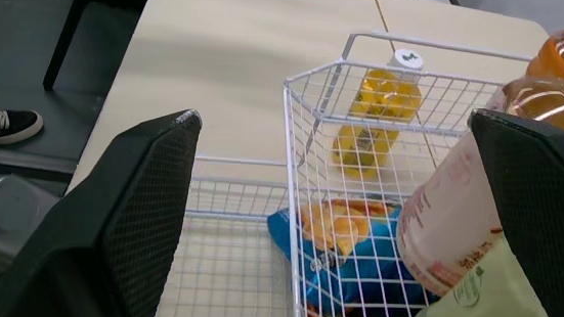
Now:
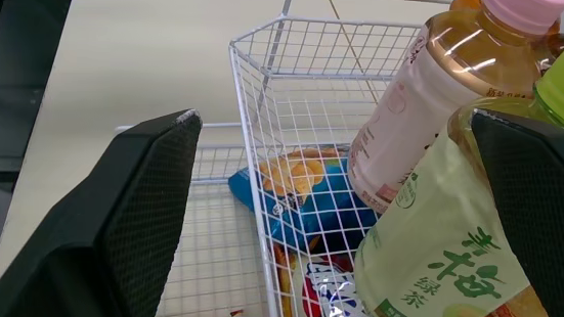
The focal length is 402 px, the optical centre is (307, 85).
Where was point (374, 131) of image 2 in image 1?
[430, 199]
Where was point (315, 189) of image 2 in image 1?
[358, 249]
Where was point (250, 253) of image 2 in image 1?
[281, 302]
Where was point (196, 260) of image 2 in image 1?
[225, 301]
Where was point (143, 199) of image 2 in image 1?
on the gripper
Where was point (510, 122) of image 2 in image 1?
on the gripper
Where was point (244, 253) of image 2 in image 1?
[275, 301]
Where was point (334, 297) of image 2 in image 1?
out of view
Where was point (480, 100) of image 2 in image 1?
out of view
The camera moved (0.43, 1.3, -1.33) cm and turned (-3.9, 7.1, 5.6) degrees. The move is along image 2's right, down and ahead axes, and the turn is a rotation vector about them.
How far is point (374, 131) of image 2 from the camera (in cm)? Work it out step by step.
Same point in image 1: (430, 199)
Lens distortion: small
Corrected for the turn = (430, 199) rotated by (3.9, -7.1, -5.6) degrees = (384, 157)
Disparity in y = 157 - 131 = 26 px
Pixels from centre = 157 - 85 = 72 px
Depth = (focal length · move down - pixels from centre · move ahead) / disparity = (402 · 1.3 - 72 · (-1.33)) / 26 = (522.6 - (-95.76)) / 26 = 618.36 / 26 = 23.8 cm
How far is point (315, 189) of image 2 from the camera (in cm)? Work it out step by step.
Same point in image 1: (358, 249)
Lens distortion: small
Corrected for the turn = (358, 249) rotated by (3.9, -7.1, -5.6) degrees = (321, 213)
Disparity in y = 213 - 189 = 24 px
Pixels from centre = 213 - 85 = 128 px
Depth = (focal length · move down - pixels from centre · move ahead) / disparity = (402 · 1.3 - 128 · (-1.33)) / 24 = (522.6 - (-170.24)) / 24 = 692.84 / 24 = 28.9 cm
